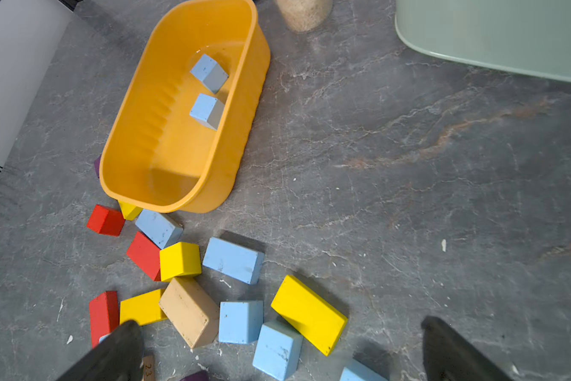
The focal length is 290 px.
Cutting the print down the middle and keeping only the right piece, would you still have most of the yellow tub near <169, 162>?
no

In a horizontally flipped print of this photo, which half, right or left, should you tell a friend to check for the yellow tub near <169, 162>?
right

